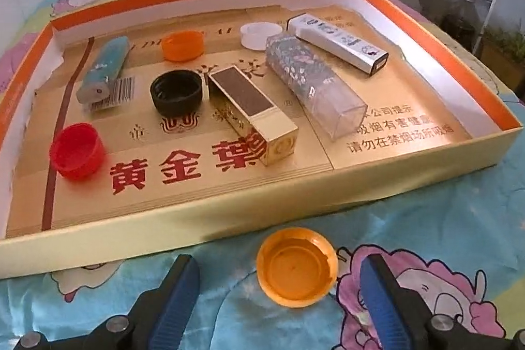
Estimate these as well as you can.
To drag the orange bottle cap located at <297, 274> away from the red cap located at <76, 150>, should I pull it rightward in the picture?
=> yes
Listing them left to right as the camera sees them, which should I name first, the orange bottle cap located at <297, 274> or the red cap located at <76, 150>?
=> the red cap
